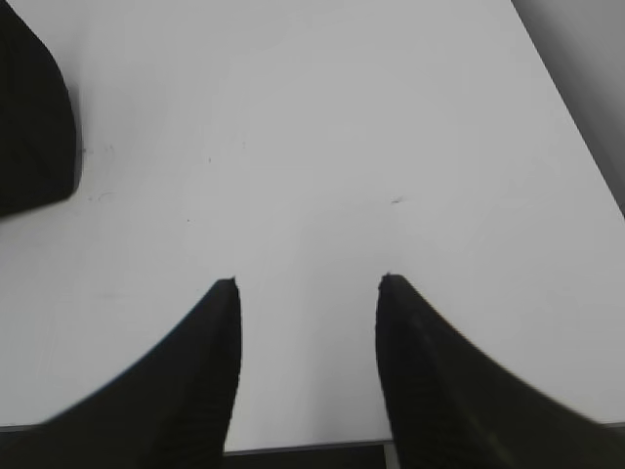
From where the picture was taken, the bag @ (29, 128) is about 36.2 centimetres away.
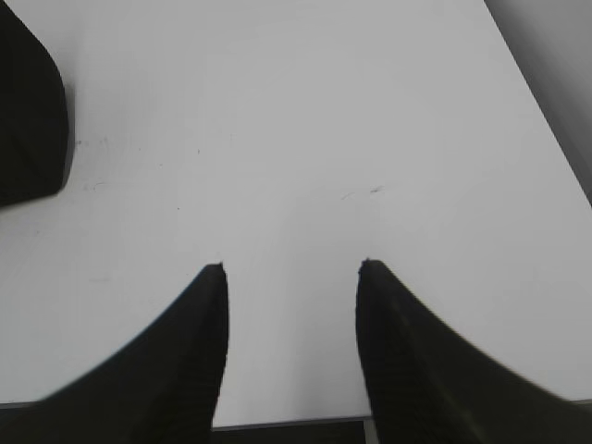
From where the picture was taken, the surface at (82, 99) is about 45.1 centimetres away.
